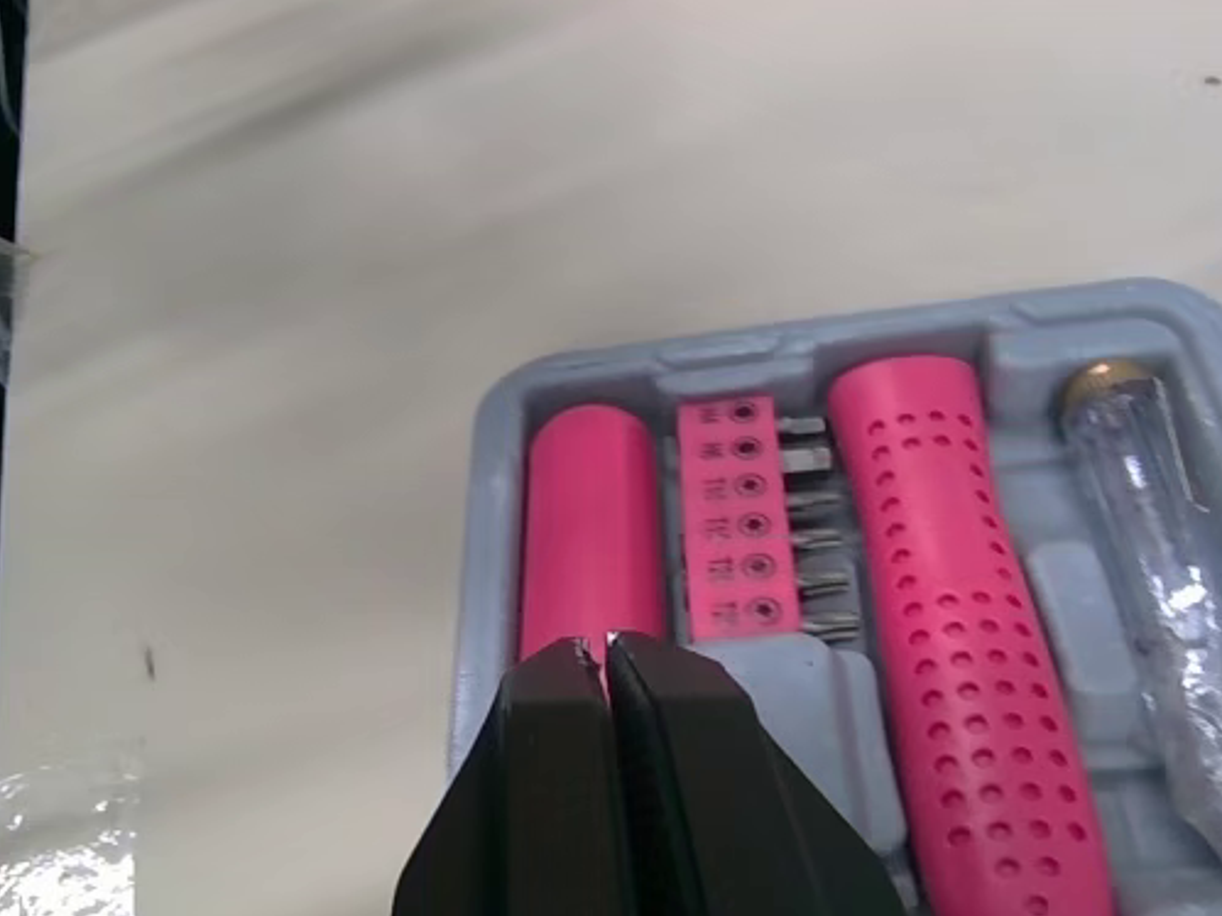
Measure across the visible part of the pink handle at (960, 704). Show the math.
Physical size ≈ 2.2 cm
Edges: (894, 719), (1059, 683)
Apparent size = √((1059 - 894)² + (719 - 683)²) = 169 px
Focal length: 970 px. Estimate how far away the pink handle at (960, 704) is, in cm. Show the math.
Depth = focal length · physical size / apparent size = 970 · 2.2 / 169 = 12.6 cm
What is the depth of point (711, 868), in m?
0.06
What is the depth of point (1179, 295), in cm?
15.3
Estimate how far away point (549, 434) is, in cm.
16.5
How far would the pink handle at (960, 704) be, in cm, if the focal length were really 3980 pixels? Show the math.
Depth = focal length · physical size / apparent size = 3980 · 2.2 / 169 = 51.8 cm
